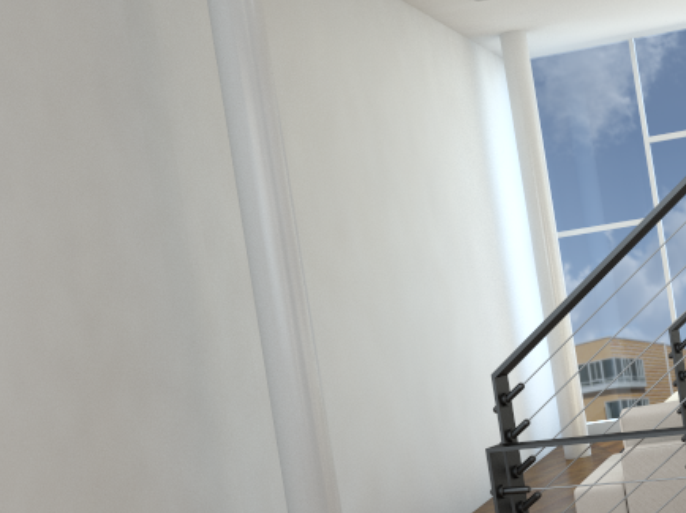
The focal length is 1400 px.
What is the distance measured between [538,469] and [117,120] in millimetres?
4318

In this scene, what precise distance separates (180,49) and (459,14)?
3.18m

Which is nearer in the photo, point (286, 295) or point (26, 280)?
point (26, 280)

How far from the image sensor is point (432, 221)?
651 centimetres

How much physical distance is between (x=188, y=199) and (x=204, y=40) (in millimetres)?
578

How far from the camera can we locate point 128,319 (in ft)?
11.9

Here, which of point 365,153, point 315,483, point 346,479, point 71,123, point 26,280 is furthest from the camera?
point 365,153

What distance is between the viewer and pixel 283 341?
3834 millimetres

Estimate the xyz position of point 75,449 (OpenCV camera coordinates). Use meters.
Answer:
(-0.61, 0.44, 3.30)

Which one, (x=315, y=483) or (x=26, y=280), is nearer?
(x=26, y=280)

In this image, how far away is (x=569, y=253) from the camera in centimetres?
873

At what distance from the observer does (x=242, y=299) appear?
14.2ft

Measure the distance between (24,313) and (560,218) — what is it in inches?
234

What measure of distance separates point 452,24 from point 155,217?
3.81m

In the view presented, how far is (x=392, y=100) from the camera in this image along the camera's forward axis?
6.21 meters

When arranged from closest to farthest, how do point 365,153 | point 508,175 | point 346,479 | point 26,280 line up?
point 26,280 < point 346,479 < point 365,153 < point 508,175

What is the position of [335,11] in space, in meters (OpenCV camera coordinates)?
(-0.02, -0.97, 5.65)

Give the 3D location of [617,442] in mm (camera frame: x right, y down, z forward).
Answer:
(1601, 1092, 8059)

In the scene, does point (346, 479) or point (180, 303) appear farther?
point (346, 479)

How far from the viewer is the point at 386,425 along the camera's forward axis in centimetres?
542

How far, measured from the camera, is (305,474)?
12.5 ft

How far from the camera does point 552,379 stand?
856 centimetres

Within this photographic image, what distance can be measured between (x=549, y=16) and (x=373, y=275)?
2.56 m
